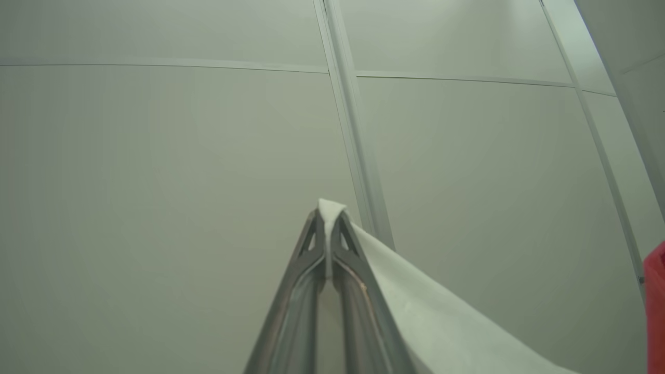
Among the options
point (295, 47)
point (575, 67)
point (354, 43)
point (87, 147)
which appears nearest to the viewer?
point (87, 147)

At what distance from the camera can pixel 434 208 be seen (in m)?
0.648

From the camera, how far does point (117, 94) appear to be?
0.430 metres

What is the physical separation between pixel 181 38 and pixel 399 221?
1.960 feet

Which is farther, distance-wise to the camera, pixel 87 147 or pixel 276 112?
pixel 276 112

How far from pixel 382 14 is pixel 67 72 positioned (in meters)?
0.733

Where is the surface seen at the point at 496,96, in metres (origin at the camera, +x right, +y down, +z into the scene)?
(0.522, -0.326, 0.798)

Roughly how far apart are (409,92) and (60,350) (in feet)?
2.858

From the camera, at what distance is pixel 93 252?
0.393 m

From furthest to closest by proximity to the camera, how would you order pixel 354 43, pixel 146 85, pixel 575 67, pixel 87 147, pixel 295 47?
pixel 575 67
pixel 354 43
pixel 295 47
pixel 146 85
pixel 87 147

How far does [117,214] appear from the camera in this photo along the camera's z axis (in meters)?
0.415

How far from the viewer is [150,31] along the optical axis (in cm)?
45.9

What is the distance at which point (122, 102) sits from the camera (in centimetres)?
43.6

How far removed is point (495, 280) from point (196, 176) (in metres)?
0.760

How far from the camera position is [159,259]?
0.425 meters

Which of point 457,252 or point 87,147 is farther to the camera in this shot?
point 457,252

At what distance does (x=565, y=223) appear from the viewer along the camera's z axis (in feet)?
2.243

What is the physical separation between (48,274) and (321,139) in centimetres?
52.4

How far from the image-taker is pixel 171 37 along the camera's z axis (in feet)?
1.559

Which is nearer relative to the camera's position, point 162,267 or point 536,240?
point 162,267

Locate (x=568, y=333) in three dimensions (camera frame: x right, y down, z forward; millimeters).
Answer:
(665, 379, 685)

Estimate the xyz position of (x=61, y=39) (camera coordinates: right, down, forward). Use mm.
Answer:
(-451, -266, 392)

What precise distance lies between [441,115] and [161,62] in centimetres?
67.4
